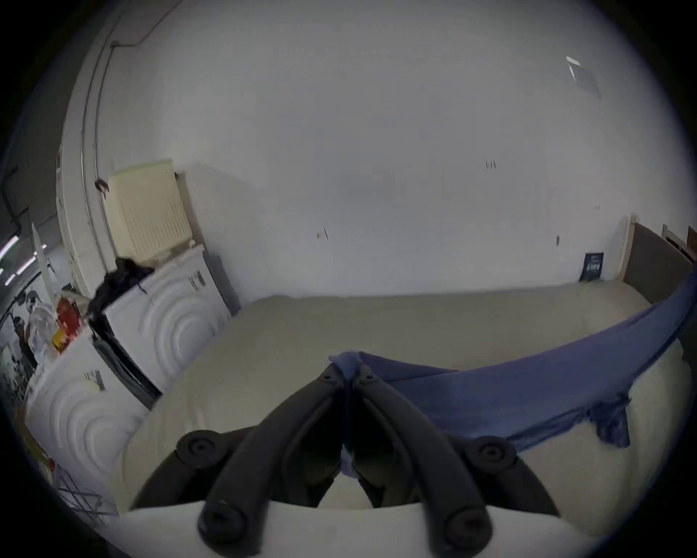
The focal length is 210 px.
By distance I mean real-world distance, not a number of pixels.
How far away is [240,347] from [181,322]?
0.336m

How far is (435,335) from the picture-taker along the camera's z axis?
545 mm

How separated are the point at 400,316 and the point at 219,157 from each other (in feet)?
3.310

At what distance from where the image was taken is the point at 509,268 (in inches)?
25.53

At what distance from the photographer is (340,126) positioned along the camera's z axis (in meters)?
0.569

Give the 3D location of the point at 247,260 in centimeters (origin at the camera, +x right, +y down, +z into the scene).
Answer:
(-49.7, -9.6, 92.8)

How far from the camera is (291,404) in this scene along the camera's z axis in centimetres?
7.1

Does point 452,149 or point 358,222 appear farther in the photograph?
point 358,222

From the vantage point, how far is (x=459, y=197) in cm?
59.2

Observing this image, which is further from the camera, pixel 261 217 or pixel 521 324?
pixel 261 217

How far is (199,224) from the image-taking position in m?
0.900

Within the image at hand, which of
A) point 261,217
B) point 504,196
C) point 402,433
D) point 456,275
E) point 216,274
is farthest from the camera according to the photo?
point 216,274

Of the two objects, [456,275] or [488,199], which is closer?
[488,199]

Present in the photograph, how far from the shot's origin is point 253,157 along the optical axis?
67.9cm

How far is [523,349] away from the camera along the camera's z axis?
398mm

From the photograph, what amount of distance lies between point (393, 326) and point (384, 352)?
0.116 m

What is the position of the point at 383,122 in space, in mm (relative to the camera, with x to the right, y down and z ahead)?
(111, -510, 534)

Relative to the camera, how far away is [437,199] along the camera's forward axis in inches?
24.23

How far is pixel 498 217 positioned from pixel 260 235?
95.9 cm

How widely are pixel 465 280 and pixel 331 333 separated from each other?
0.542 meters

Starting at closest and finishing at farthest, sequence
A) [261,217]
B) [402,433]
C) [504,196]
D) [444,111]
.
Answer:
[402,433] → [444,111] → [504,196] → [261,217]

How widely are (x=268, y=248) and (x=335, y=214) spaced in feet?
1.156

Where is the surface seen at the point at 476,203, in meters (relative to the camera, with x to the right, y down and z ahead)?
(0.433, -0.258, 0.585)
